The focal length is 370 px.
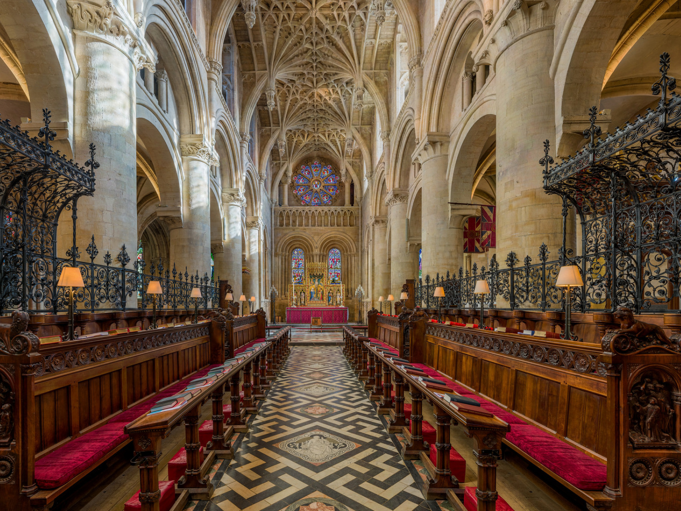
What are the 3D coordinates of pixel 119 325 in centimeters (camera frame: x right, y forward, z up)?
(-386, 618, -122)

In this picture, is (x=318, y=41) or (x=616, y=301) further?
(x=318, y=41)

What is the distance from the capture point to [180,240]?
1126cm

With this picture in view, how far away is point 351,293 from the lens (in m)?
28.7

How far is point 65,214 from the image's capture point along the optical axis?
620cm

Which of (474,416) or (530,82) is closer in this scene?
(474,416)

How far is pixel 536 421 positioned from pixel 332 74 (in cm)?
2107

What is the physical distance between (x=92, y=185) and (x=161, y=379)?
302 centimetres

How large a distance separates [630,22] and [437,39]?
16.8 feet

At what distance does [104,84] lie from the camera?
6.37 meters

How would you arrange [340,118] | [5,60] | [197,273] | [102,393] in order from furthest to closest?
[340,118] → [197,273] → [5,60] → [102,393]

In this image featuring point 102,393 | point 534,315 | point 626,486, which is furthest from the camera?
point 534,315

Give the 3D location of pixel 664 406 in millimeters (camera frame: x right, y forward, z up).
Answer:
(1838, 2186, -863)

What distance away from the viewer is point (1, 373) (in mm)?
2037

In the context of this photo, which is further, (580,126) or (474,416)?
(580,126)

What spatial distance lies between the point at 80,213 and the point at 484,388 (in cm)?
686

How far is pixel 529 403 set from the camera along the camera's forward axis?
3.47 m

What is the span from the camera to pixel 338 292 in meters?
26.5

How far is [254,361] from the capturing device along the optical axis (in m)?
5.88

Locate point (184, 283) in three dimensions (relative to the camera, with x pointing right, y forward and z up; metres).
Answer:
(-4.32, 9.86, -0.78)

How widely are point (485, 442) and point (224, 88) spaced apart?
18.0 meters

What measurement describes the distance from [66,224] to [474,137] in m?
9.90

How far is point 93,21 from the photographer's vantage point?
628 cm
